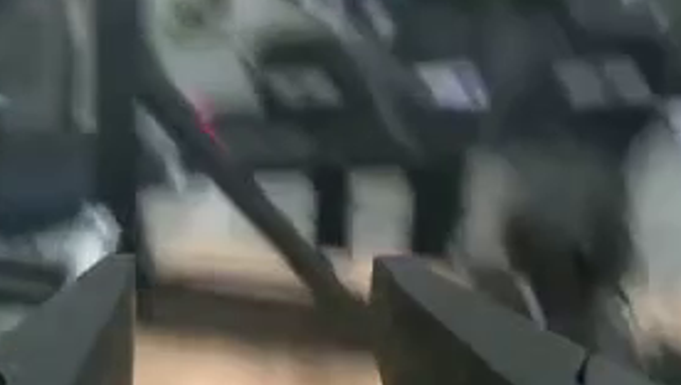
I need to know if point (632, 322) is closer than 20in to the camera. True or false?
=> False.
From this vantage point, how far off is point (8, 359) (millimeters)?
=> 72mm.
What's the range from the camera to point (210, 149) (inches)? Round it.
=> 25in.
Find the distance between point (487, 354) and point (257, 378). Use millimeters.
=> 592mm.
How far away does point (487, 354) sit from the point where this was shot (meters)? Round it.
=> 0.08m.
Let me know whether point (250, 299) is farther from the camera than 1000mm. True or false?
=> False.
